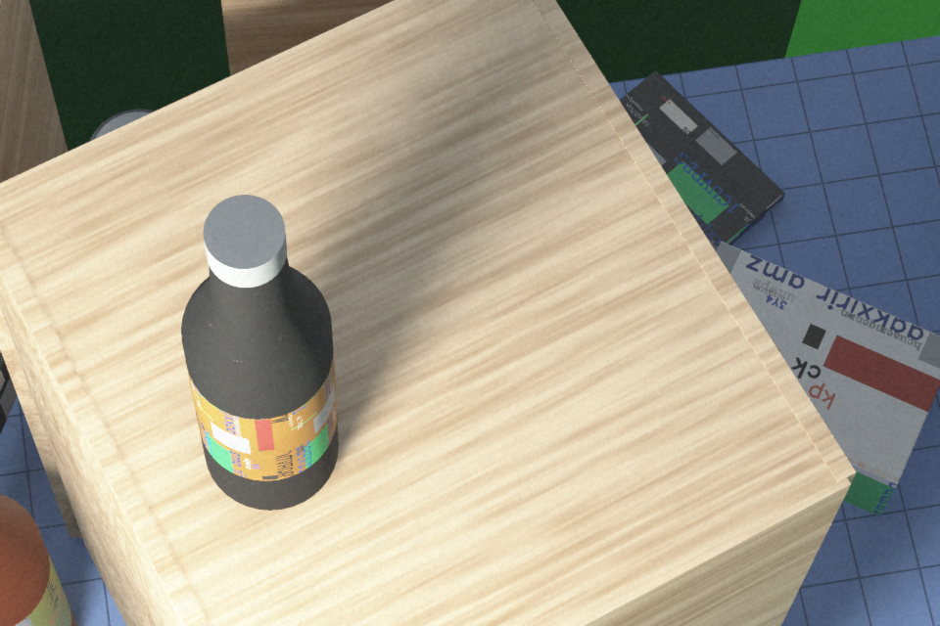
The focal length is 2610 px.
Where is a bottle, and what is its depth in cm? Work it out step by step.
Position in the image: (260, 362)
Edges: (185, 357), (332, 347)
Size in pixels = sqrt((332 - 185)**2 + (357 - 347)**2) = 147 px
True size ~ 5.8 cm
Distance from the camera = focal length * true size / size in pixels = 2610 * 5.8 / 147 = 103.0 cm
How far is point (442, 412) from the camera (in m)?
1.175
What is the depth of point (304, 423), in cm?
107.0
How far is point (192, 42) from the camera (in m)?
2.342
